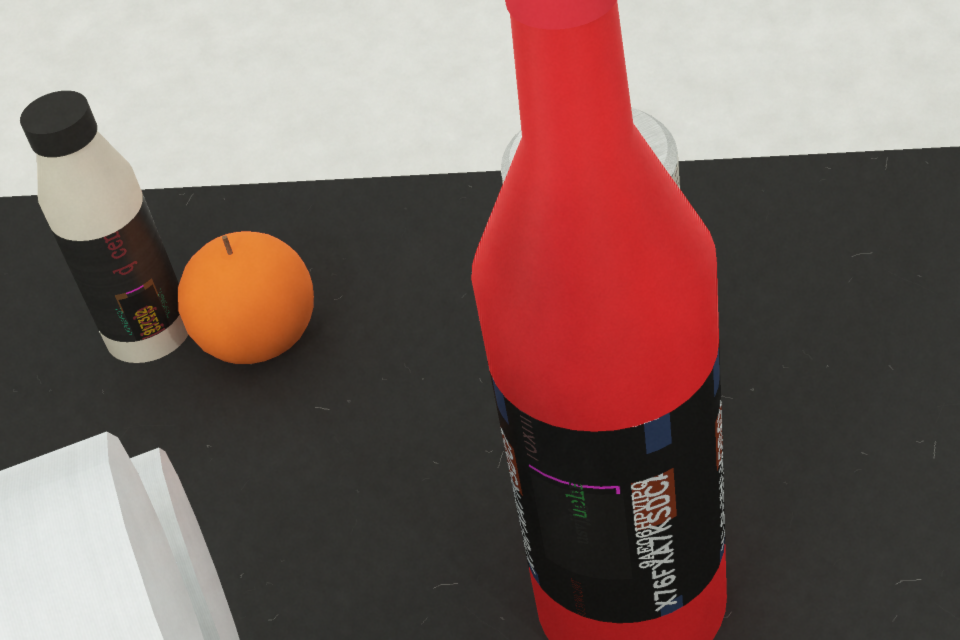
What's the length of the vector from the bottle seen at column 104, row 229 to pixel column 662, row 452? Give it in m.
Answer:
0.306 m
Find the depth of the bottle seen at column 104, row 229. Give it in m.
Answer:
0.657 m
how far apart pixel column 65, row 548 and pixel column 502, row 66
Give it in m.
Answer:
1.768 m
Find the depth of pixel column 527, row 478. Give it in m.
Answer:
0.494 m
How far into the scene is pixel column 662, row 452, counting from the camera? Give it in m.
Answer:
0.468 m
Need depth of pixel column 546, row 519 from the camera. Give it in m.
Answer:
0.503 m
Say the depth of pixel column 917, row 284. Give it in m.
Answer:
0.683 m
